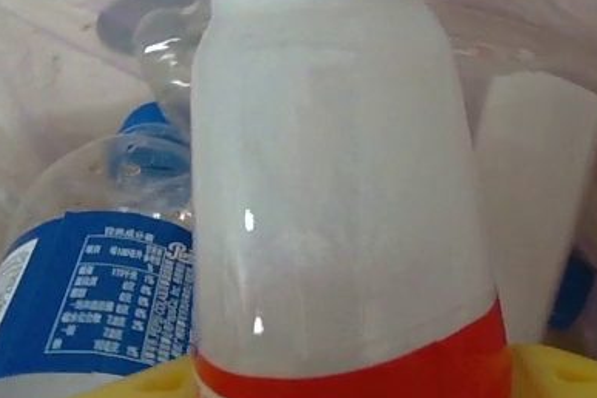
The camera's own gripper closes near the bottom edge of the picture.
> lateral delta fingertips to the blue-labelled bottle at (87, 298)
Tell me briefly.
About 5.7 cm left.
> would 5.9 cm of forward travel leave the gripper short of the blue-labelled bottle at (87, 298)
No.
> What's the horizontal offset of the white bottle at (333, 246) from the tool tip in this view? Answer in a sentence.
My estimate is 0.4 cm left.
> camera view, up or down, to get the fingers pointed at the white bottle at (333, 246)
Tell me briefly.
Looks like up.
